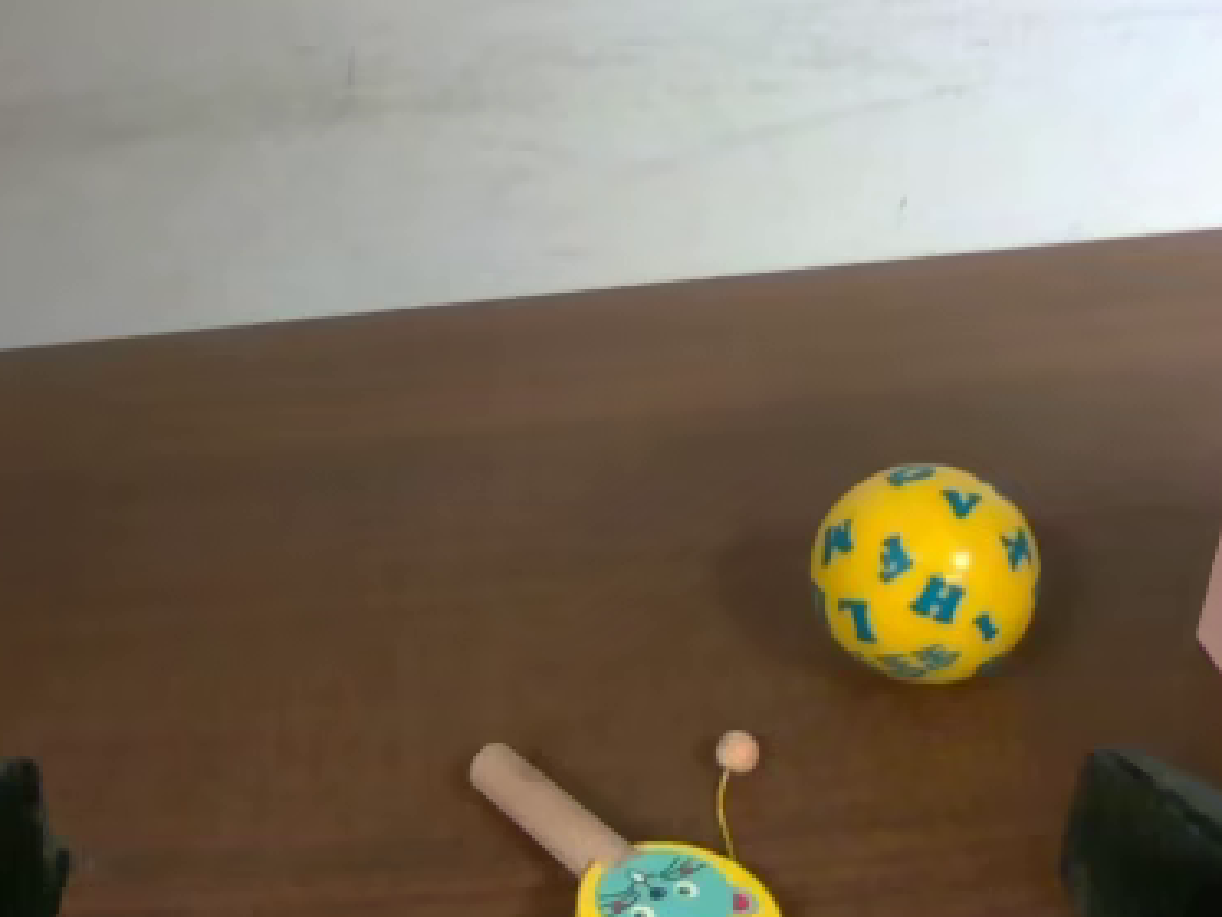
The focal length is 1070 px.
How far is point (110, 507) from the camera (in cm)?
49.4
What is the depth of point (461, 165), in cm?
61.3
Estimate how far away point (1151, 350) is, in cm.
50.4
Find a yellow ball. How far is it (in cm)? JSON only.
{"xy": [921, 563], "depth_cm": 31.4}
